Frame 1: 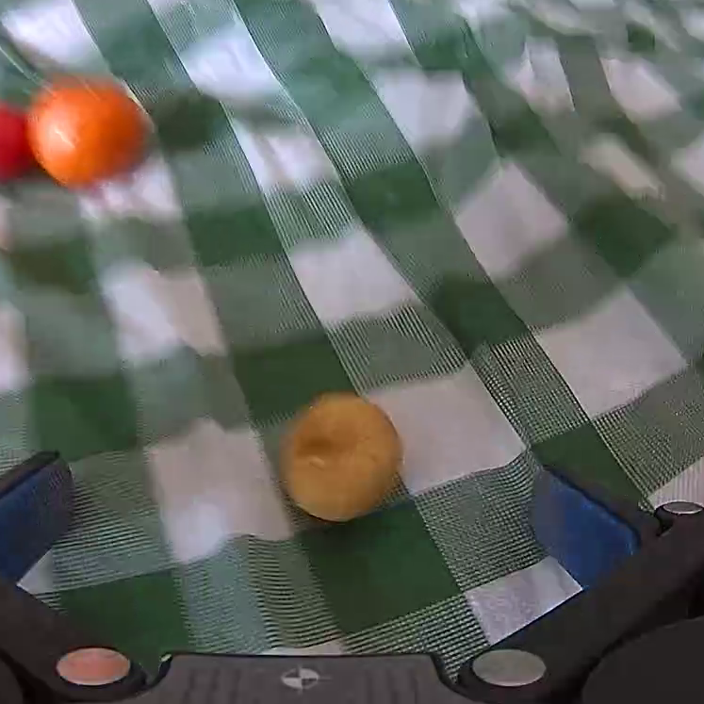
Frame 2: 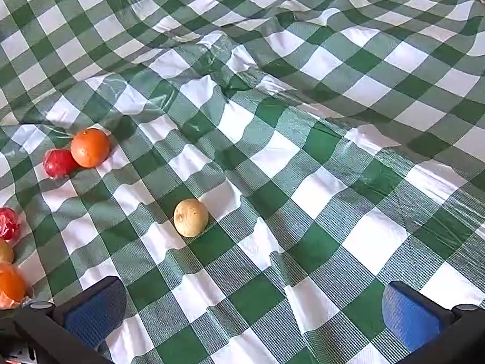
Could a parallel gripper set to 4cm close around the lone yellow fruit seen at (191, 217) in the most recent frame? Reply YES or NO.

YES

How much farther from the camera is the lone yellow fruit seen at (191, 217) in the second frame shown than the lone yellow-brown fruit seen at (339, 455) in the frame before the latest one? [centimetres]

13cm

